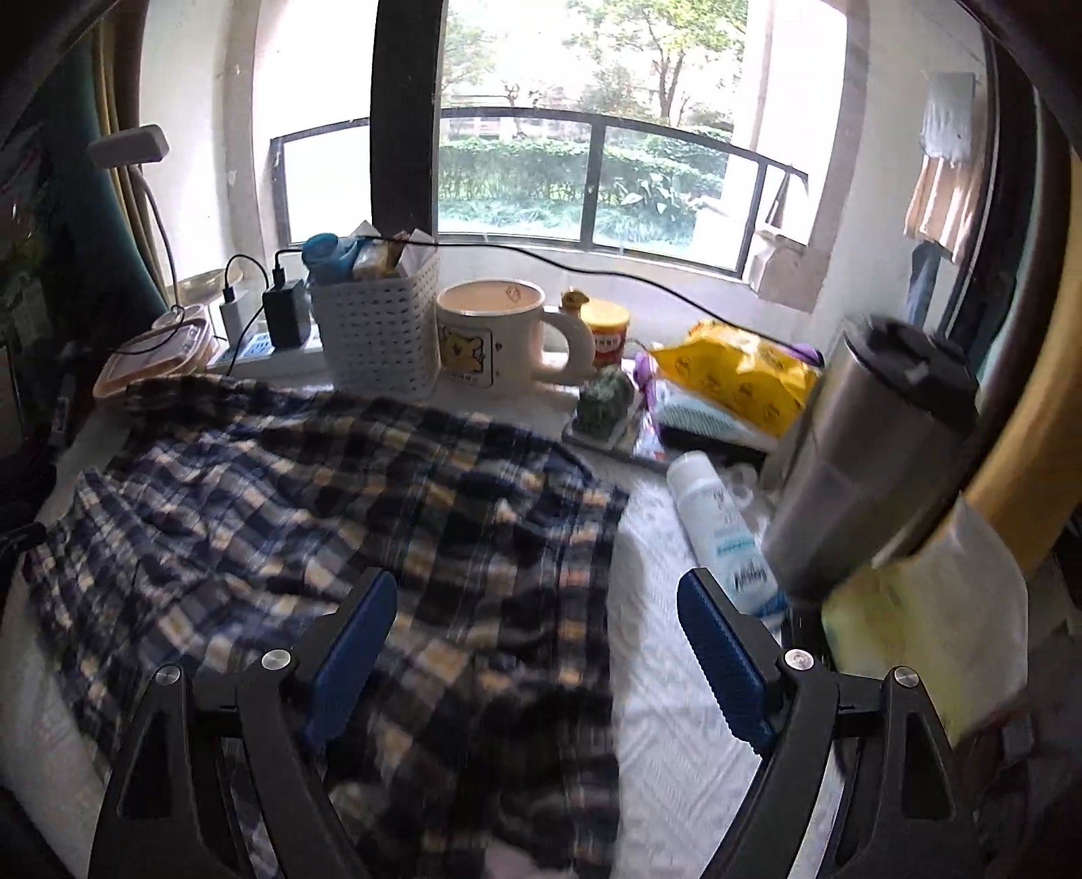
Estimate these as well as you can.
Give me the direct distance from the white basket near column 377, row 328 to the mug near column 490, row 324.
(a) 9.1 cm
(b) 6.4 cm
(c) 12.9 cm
a
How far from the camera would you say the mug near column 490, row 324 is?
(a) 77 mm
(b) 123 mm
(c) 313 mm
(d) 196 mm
c
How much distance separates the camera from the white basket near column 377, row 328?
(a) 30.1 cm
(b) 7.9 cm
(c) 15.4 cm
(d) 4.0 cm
a
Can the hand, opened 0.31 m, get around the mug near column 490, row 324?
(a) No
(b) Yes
b
